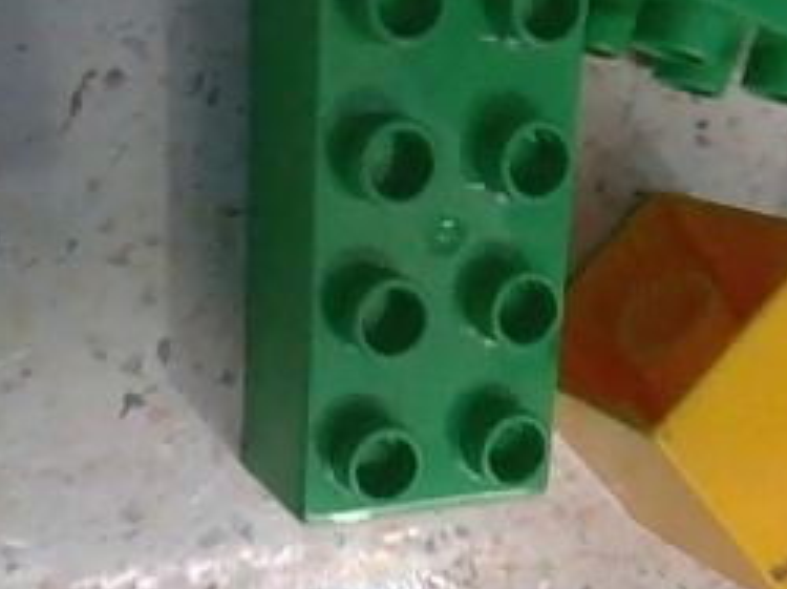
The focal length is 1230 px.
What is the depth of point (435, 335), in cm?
13.4
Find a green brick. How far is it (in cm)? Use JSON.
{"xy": [413, 45], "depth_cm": 12.1}
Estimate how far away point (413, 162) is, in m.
0.127
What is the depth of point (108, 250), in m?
0.138
